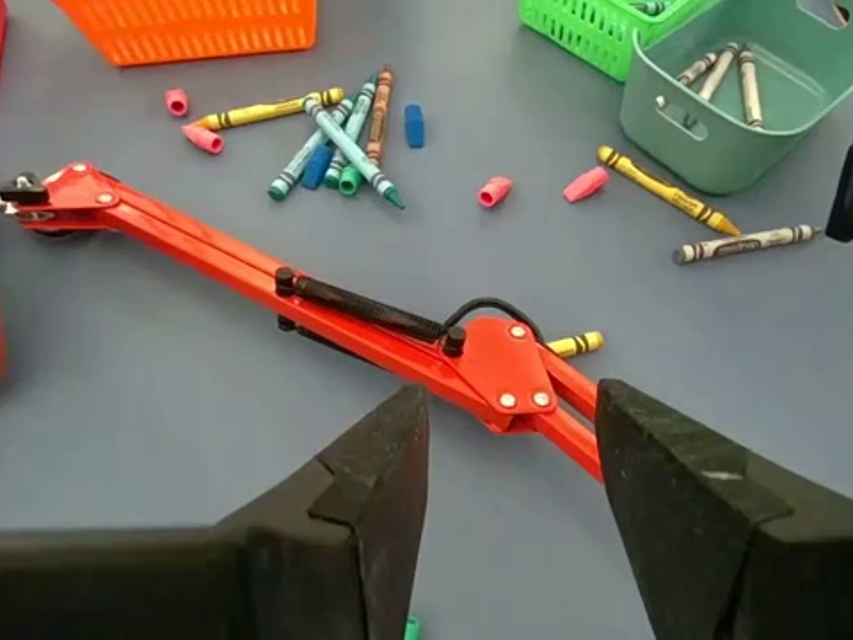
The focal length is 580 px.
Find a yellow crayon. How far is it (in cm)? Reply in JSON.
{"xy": [612, 159], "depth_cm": 33.3}
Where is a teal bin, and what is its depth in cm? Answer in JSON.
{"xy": [814, 54], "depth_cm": 36.5}
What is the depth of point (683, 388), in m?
0.273
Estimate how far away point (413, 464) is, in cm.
9.1
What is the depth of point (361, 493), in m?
0.066
